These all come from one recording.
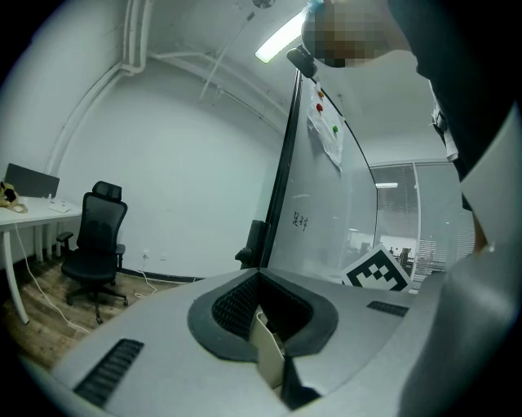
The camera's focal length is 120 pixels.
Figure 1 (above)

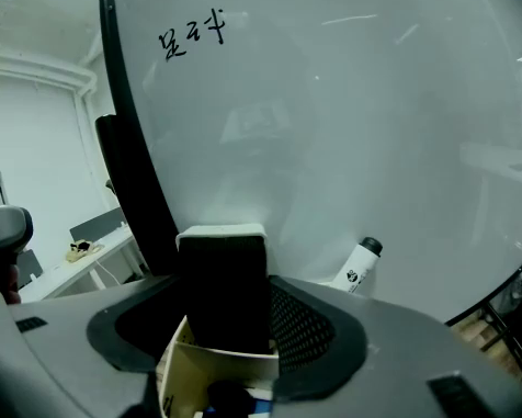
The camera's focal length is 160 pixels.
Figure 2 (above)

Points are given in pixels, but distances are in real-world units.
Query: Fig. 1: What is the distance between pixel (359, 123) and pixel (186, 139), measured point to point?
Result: ~10.4 ft
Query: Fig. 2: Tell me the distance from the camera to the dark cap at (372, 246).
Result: ~0.3 ft
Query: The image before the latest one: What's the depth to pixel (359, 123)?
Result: ~5.8 ft
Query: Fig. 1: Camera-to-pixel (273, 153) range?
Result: ~8.0 ft
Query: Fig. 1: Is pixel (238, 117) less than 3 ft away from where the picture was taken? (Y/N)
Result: N
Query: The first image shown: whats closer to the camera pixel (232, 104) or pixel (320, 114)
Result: pixel (320, 114)
